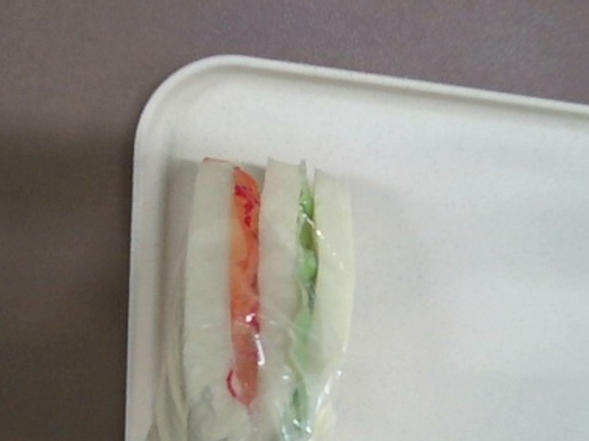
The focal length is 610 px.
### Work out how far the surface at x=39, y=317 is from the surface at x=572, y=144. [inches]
I get 8.6 inches.

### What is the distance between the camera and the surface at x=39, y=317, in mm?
Depth: 235 millimetres.

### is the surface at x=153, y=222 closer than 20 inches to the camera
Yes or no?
Yes

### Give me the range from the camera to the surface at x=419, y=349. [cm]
Approximately 24.6 centimetres.

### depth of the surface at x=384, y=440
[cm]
Estimated at 25.3 centimetres.

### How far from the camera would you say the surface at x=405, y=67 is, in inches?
Somewhere near 9.0 inches.

